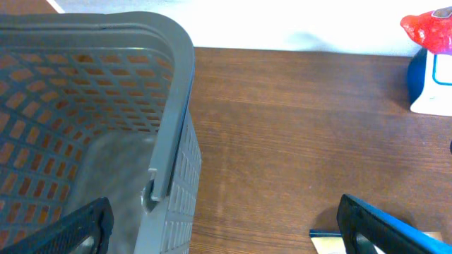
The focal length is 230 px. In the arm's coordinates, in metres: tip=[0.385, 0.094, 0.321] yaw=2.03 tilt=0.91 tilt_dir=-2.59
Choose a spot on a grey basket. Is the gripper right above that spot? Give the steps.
Grey basket: at (96, 68)
Where the gripper would land: (247, 230)
Gap right in the picture ≈ -0.197 m
Gap up in the picture ≈ 0.199 m
Picture right, in the arm's axes = (cos(yaw), sin(yaw)) = (cos(2.03), sin(2.03)) = (-0.443, 0.896)
Picture up, in the arm's axes = (-sin(yaw), cos(yaw)) = (-0.896, -0.443)
Move = gap right * picture right + gap up * picture up = -0.197 * (-0.443, 0.896) + 0.199 * (-0.896, -0.443) = (-0.091, -0.265) m
Goal = tip + move = (0.385, 0.094) + (-0.091, -0.265) = (0.294, -0.171) m
Length of the move = sqrt((-0.091)^2 + (-0.265)^2) = 0.280 m
Lined up (within 0.02 m)? 0.280 >= 0.02, so no
